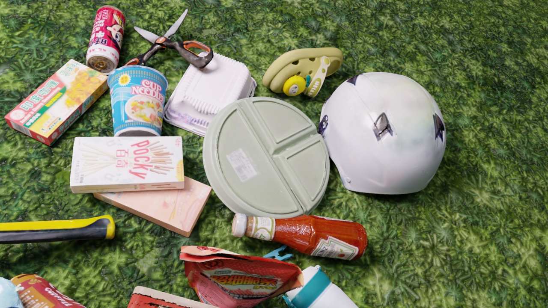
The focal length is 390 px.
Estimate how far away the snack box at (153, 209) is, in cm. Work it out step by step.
Edges: (93, 193), (190, 235)
Real size ≈ 16.1 cm
Size in the image = √((190 − 93)² + (235 − 193)²) = 106 px
Depth = focal length × real size ÷ size in the image = 390 × 16.1 ÷ 106 = 59.2 cm
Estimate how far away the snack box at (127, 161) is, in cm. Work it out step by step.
Edges: (71, 165), (183, 161)
Real size ≈ 16.9 cm
Size in the image = √((183 − 71)² + (165 − 161)²) = 112 px
Depth = focal length × real size ÷ size in the image = 390 × 16.9 ÷ 112 = 58.8 cm
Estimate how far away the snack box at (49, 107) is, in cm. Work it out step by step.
Edges: (24, 134), (91, 68)
Real size ≈ 15.6 cm
Size in the image = √((91 − 24)² + (134 − 68)²) = 94 px
Depth = focal length × real size ÷ size in the image = 390 × 15.6 ÷ 94 = 64.7 cm
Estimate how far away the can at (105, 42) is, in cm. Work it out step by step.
Edges: (114, 6), (99, 71)
Real size ≈ 12.3 cm
Size in the image = √((114 − 99)² + (71 − 6)²) = 67 px
Depth = focal length × real size ÷ size in the image = 390 × 12.3 ÷ 67 = 71.6 cm
